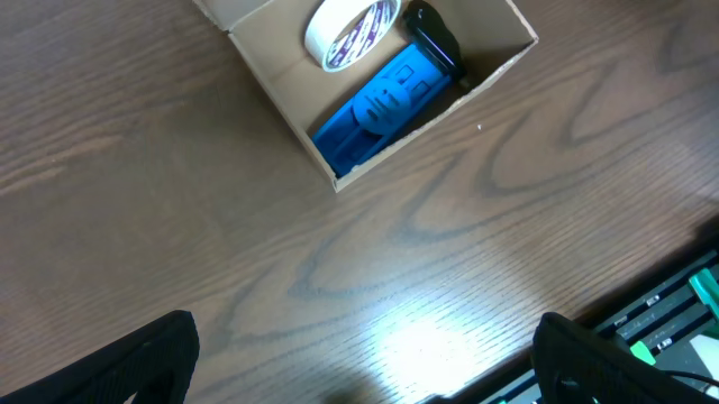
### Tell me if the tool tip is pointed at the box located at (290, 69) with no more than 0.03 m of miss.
nope

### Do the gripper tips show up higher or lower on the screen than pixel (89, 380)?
higher

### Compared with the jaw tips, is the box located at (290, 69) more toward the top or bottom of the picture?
top

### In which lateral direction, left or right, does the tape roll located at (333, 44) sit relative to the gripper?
left

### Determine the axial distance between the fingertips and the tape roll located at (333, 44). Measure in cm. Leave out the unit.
24.5

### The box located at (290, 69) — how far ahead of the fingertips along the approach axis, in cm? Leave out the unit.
31.4

